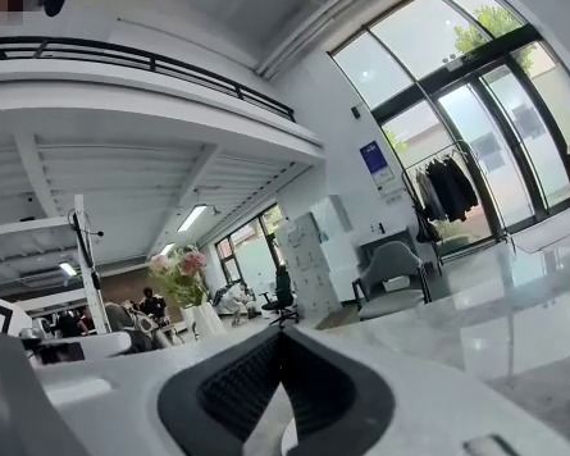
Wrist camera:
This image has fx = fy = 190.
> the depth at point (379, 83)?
2.68 meters.
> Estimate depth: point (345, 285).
2.78 meters.
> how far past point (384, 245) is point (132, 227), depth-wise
1.95 meters.
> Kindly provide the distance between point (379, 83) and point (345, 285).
3.40 meters.
